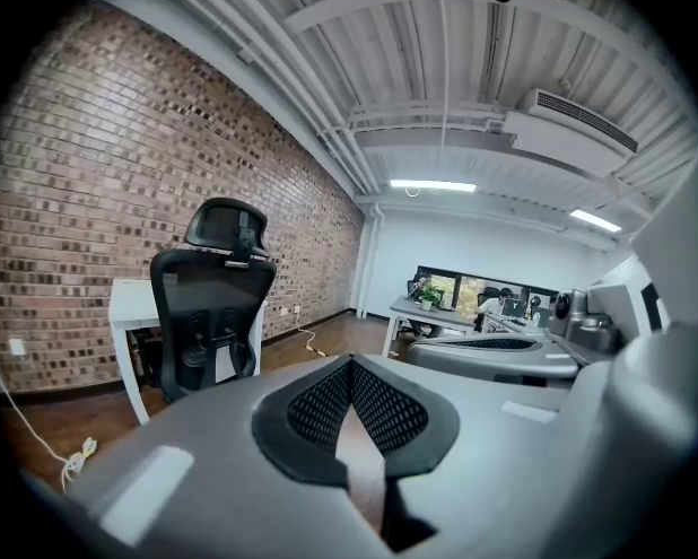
The spot at [487, 309] lies at roughly 7.5 ft from the camera.
As far as I can tell, the spot at [290, 253] is 6.4 ft from the camera.
The black office chair at [210, 309] has a depth from the camera of 1.8 ft.
In the comparison between the spot at [448, 270] and the spot at [314, 140], the closer to the camera is the spot at [314, 140].
Of the two, the spot at [349, 173] and the spot at [448, 215], the farther is the spot at [448, 215].
The black office chair at [210, 309] and the spot at [448, 215] sit about 13.5 ft from each other.
The range from the camera to the spot at [479, 324] is 8.0 ft.
